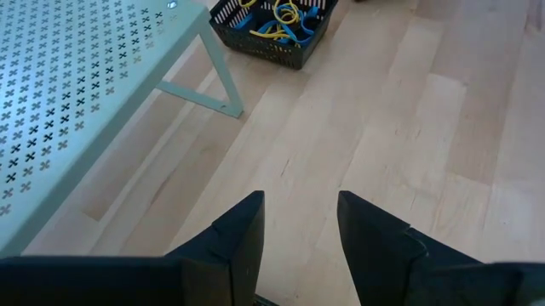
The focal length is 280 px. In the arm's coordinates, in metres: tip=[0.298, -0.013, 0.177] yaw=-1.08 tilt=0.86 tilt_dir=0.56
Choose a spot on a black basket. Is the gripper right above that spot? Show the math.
Black basket: at (290, 55)
Spot straight below the gripper: (301, 265)
Offset right in the image ≈ -0.003 m
Offset up in the image ≈ 0.252 m
Image right, in the arm's axes = (cos(yaw), sin(yaw)) = (cos(-1.08), sin(-1.08)) = (0.471, -0.882)
Image up, in the arm's axes = (-sin(yaw), cos(yaw)) = (0.882, 0.471)
Move = offset right · image right + offset up · image up = -0.003 · (0.471, -0.882) + 0.252 · (0.882, 0.471) = (0.221, 0.121) m
New position = tip + move = (0.298, -0.013) + (0.221, 0.121) = (0.519, 0.108) m
Distance to move = √(0.221² + 0.121²) = 0.252 m
Lined up (within 0.02 m)? 0.252 ≥ 0.02, so no
